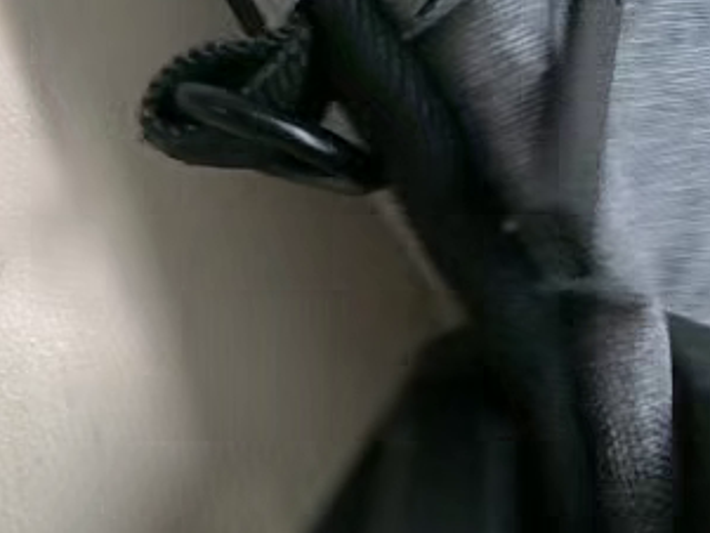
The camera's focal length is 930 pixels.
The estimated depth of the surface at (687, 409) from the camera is 2.8 in.
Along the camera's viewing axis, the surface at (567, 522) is 2.8 in out.
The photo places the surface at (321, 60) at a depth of 3.2 in.
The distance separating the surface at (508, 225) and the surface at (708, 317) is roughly 1.2 in.
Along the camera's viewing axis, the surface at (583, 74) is 3.1 in out.
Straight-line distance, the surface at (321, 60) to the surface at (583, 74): 0.9 in.
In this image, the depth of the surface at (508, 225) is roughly 3.0 in.
